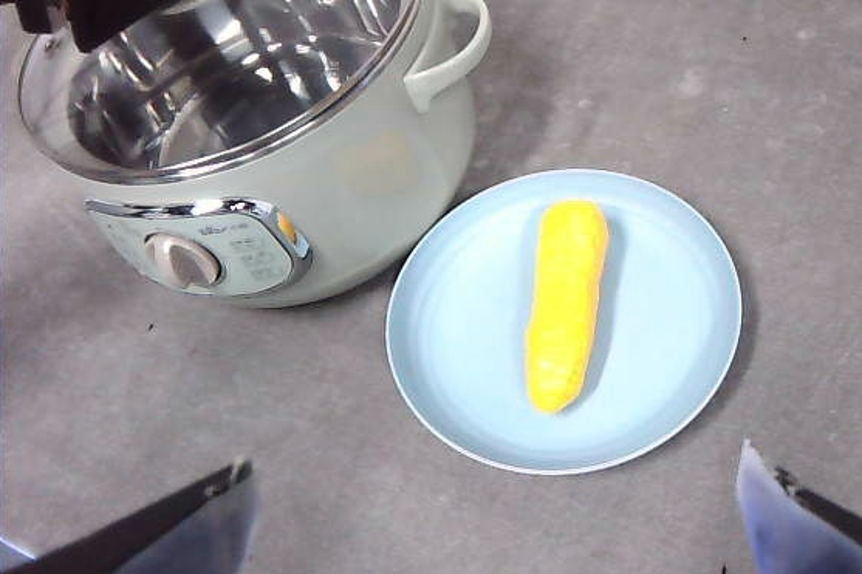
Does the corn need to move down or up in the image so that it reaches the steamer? up
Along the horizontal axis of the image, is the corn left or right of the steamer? right
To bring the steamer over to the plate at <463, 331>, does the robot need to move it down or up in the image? down
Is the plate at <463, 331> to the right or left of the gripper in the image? left
